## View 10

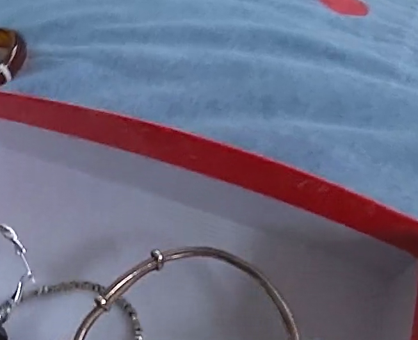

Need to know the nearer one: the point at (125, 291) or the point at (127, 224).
point at (125, 291)

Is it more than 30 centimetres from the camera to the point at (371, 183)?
nope

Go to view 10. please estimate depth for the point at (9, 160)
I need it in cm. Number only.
16.2

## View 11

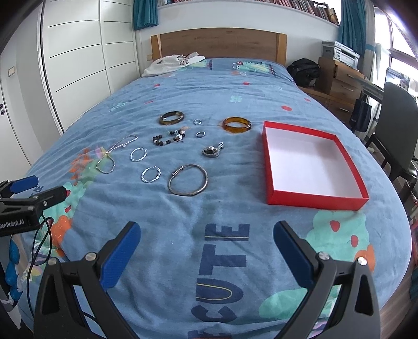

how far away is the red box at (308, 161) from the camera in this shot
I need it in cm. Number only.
29.5

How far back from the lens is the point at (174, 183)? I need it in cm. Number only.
27.4

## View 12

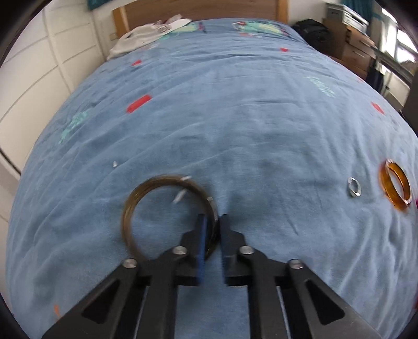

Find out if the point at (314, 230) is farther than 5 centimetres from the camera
yep

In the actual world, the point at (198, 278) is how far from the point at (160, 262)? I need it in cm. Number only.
2.0

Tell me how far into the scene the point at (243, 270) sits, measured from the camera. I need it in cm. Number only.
6.7

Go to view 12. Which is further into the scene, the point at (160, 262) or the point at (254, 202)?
point at (254, 202)

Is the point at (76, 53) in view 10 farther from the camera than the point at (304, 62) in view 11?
nope

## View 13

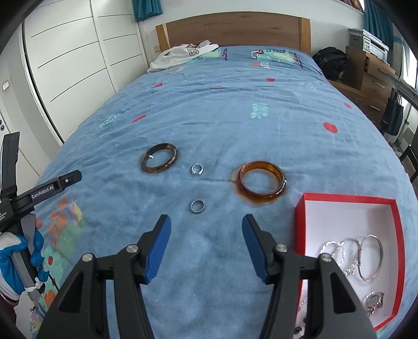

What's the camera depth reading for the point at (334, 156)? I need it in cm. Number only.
24.4

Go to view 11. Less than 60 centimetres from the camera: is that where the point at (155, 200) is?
yep

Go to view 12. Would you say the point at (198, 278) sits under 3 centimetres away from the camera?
nope

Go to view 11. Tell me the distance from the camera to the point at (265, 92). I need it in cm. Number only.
66.2

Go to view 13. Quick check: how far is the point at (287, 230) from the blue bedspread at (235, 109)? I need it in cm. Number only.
33.1

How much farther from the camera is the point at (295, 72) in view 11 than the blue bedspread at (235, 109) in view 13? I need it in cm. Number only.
82.4

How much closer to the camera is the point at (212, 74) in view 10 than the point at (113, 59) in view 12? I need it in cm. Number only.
43.2

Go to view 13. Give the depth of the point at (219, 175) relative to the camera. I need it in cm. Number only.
25.2

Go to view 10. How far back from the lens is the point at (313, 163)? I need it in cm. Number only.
16.9

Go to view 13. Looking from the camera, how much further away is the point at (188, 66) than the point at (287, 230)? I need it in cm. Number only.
74.7

